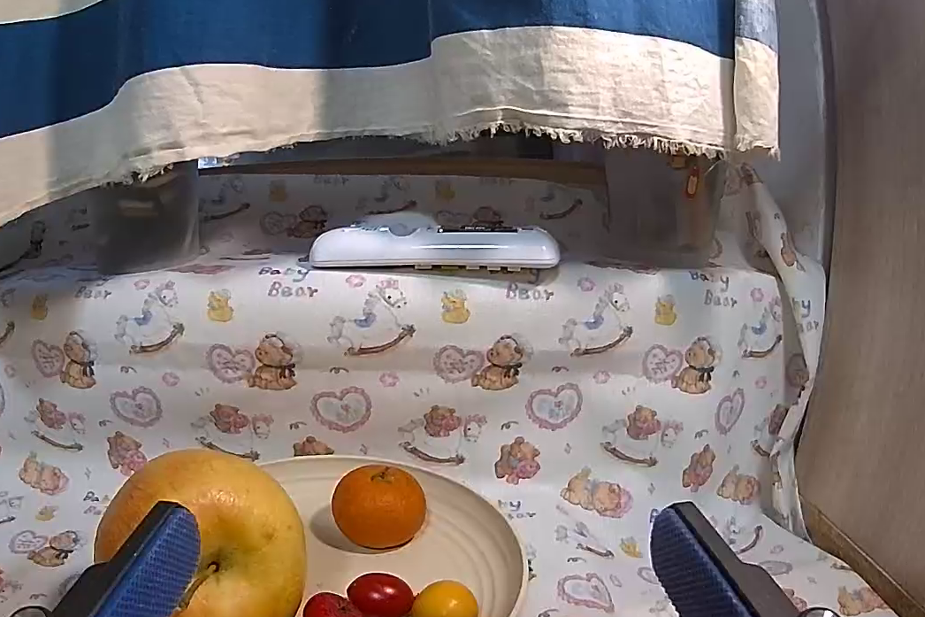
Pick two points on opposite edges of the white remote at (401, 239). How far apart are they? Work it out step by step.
Real size ≈ 13.5 cm
Endpoints: (316, 238), (555, 241)
Size in the image = √((555 − 316)² + (241 − 238)²) = 239 px
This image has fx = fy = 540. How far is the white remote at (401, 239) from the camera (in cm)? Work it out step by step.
Distance from the camera = focal length × real size / size in the image = 540 × 13.5 / 239 = 30.5 cm
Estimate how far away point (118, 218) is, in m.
0.301
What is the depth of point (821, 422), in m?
0.308
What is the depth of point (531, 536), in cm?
29.4
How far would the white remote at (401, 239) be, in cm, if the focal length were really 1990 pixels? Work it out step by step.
Distance from the camera = focal length × real size / size in the image = 1990 × 13.5 / 239 = 112.4 cm
